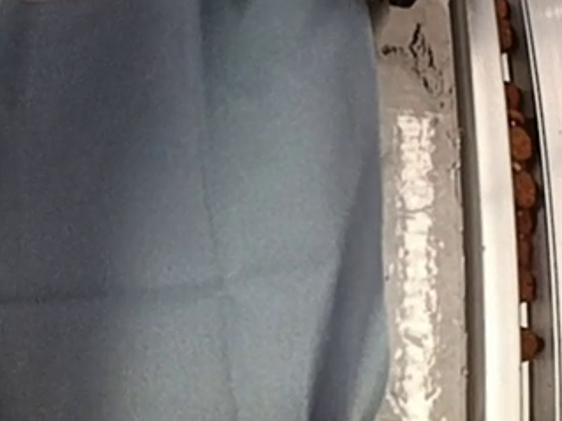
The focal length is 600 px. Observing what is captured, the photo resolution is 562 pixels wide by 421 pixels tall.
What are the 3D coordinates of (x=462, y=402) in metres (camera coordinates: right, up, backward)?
(0.035, -0.038, -0.109)

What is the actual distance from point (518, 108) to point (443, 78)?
0.85 inches

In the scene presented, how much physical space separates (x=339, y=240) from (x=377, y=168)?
17 mm

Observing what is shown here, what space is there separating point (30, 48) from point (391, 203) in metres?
0.086

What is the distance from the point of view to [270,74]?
4.87 inches

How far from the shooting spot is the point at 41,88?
0.120 meters

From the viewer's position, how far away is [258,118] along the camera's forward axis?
12.1 cm

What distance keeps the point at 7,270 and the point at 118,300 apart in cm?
2.4

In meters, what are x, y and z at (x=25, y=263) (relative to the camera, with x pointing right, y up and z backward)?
(-0.050, -0.011, -0.110)

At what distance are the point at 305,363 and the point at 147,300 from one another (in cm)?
3.2

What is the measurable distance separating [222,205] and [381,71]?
1.80 inches

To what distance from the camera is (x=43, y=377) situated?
0.105 metres

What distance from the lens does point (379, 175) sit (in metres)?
0.120

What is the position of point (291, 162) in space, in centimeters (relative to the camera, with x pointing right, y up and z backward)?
(0.2, 1.0, -11.9)

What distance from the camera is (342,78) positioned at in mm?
124

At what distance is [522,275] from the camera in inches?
4.87

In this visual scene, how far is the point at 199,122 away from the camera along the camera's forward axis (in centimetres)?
12.0

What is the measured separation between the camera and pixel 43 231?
0.368 ft
